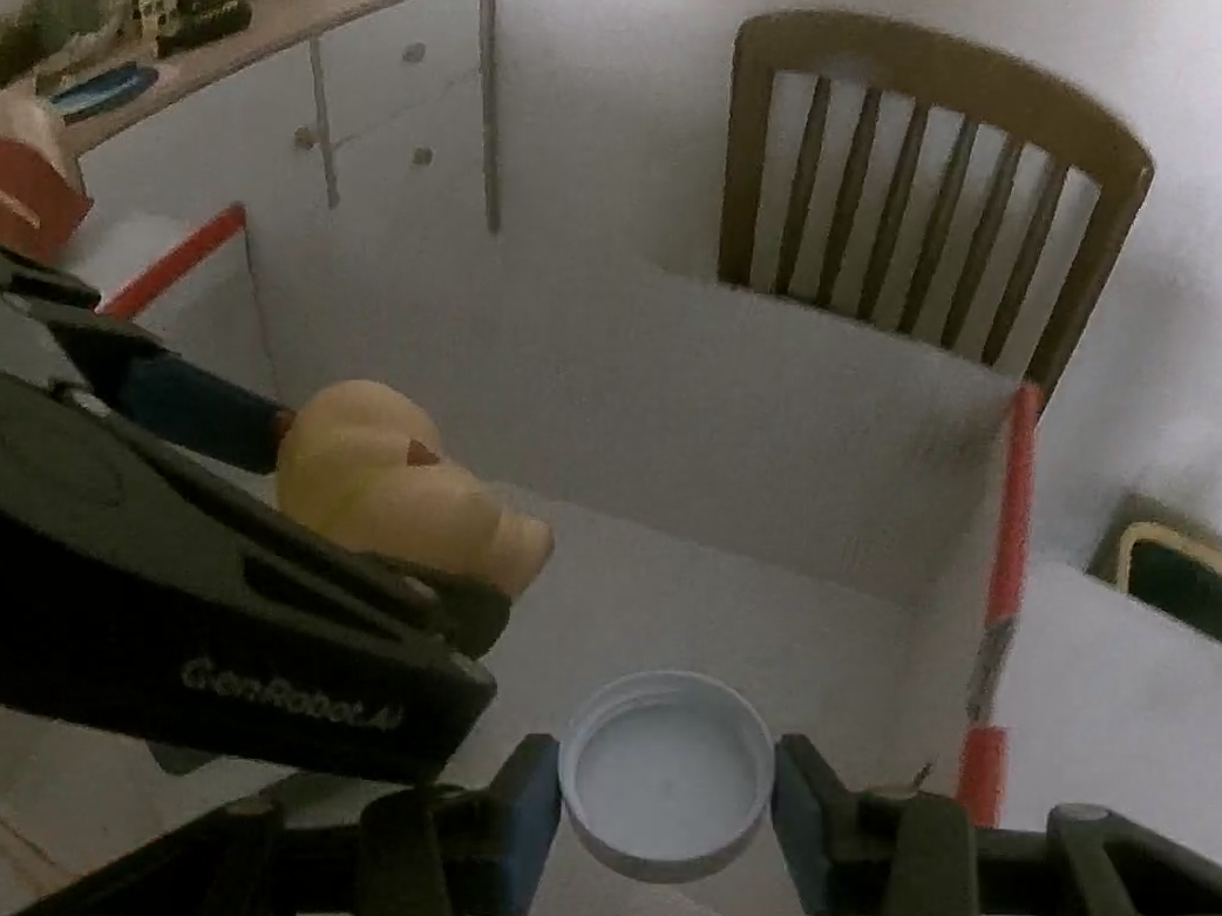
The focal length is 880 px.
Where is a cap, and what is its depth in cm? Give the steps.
Position in the image: (669, 773)
Edges: (667, 670), (667, 882)
Span in pixels = 882 - 670 = 212 px
Actual span ≈ 3.6 cm
Distance from the camera = focal length × actual span / span in pixels = 880 × 3.6 / 212 = 14.9 cm
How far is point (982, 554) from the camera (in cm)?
21.1
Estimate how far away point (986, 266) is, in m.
0.880
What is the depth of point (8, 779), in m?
0.233
